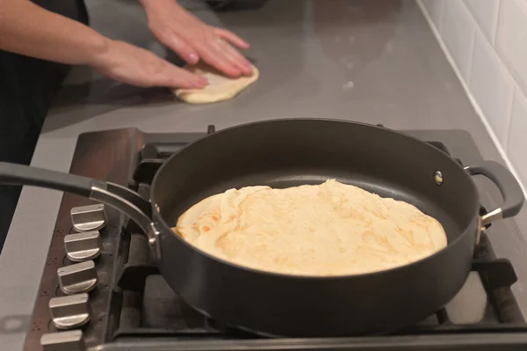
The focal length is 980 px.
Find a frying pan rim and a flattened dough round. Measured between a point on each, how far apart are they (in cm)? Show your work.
Frying pan rim: pixel (306, 276), depth: about 76.2 cm
Flattened dough round: pixel (310, 230), depth: about 90.2 cm
Difference in the image plane: about 3.0 cm
Depth difference = 90.2 - 76.2 = 14.0 cm
Total distance = sqrt(difference in the image plane^2 + depth difference^2) = sqrt(3.0^2 + 14.0^2) = 14.3 cm
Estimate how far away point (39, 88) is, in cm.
129.3
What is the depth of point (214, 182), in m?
1.000
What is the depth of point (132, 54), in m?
1.256
